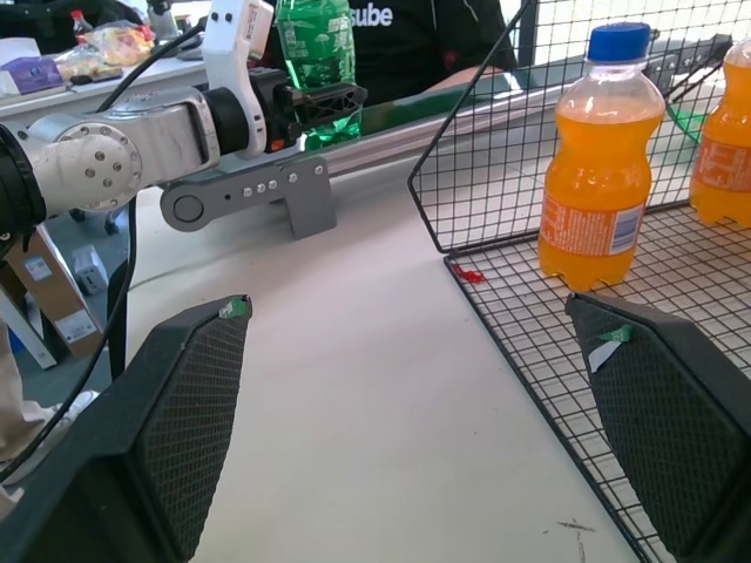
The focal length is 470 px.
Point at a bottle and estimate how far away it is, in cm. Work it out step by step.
Location: (599, 178)
Endpoints: (561, 148), (647, 164)
Apparent size = √((647 - 561)² + (164 - 148)²) = 87 px
Physical size ≈ 5.0 cm
Distance = focal length × physical size / apparent size = 470 × 5.0 / 87 = 27.0 cm
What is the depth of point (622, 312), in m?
0.082
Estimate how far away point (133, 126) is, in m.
0.301
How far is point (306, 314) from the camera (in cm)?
32.8
